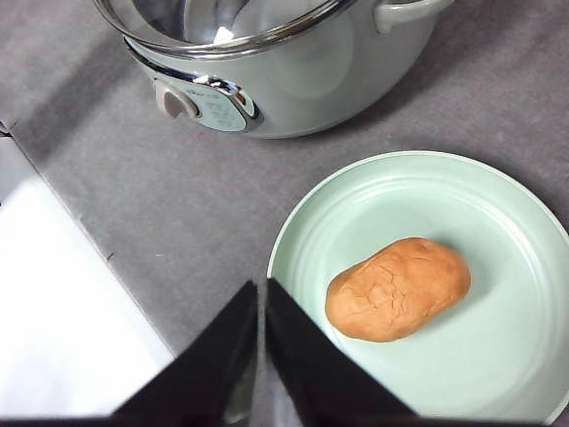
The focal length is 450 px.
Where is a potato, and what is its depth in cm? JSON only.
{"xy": [399, 289], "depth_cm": 26.6}
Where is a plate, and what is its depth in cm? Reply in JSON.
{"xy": [490, 209], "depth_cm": 31.0}
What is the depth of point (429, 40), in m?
0.375
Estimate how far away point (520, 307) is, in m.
0.289
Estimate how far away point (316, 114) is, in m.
0.331
